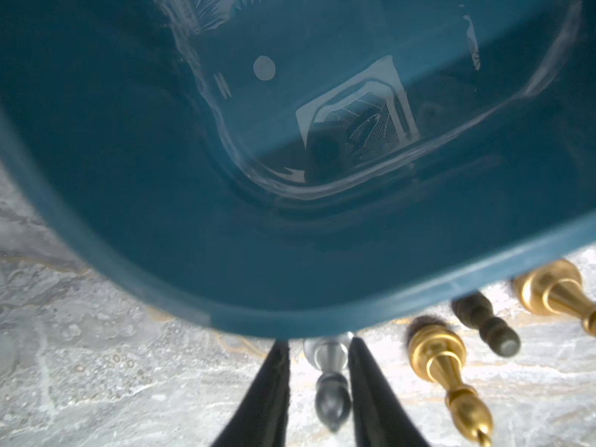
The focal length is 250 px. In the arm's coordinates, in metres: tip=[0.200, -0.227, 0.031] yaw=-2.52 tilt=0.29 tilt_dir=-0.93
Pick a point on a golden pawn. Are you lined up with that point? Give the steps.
Golden pawn: at (436, 349)
Going straight down, the gripper lands at: (321, 353)
Gap right in the image ≈ 0.049 m
Gap up in the image ≈ -0.008 m
Image right, in the arm's axes = (cos(yaw), sin(yaw)) = (cos(-2.52), sin(-2.52)) = (-0.813, -0.582)
Image up, in the arm's axes = (-sin(yaw), cos(yaw)) = (0.582, -0.813)
Move = gap right · image right + gap up · image up = 0.049 · (-0.813, -0.582) + (-0.008) · (0.582, -0.813) = (-0.044, -0.022) m
New position = tip + move = (0.200, -0.227) + (-0.044, -0.022) = (0.156, -0.249) m
Length of the move = √((-0.044)² + (-0.022)²) = 0.049 m
Lined up (within 0.02 m)? 0.049 ≥ 0.02, so no
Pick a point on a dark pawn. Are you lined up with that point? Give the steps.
Dark pawn: at (471, 308)
Going straight down, the gripper lands at: (321, 353)
Gap right in the image ≈ 0.065 m
Gap up in the image ≈ 0.008 m
Image right, in the arm's axes = (cos(yaw), sin(yaw)) = (cos(-2.52), sin(-2.52)) = (-0.813, -0.582)
Image up, in the arm's axes = (-sin(yaw), cos(yaw)) = (0.582, -0.813)
Move = gap right · image right + gap up · image up = 0.065 · (-0.813, -0.582) + 0.008 · (0.582, -0.813) = (-0.048, -0.044) m
New position = tip + move = (0.200, -0.227) + (-0.048, -0.044) = (0.152, -0.271) m
Length of the move = √((-0.048)² + (-0.044)²) = 0.065 m
Lined up (within 0.02 m)? 0.065 ≥ 0.02, so no
